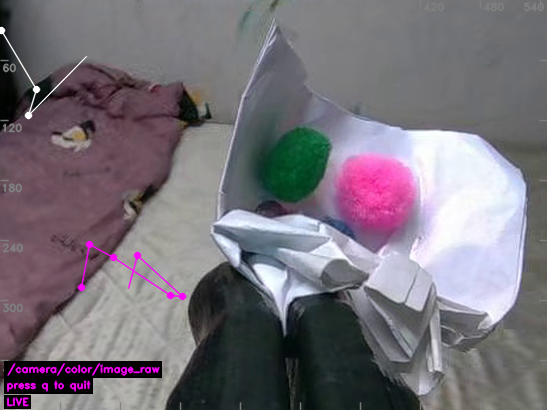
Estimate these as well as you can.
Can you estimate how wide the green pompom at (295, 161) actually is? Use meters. roughly 0.015 m
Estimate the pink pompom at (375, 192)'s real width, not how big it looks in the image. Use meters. roughly 0.021 m
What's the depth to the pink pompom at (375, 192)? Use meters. roughly 0.121 m
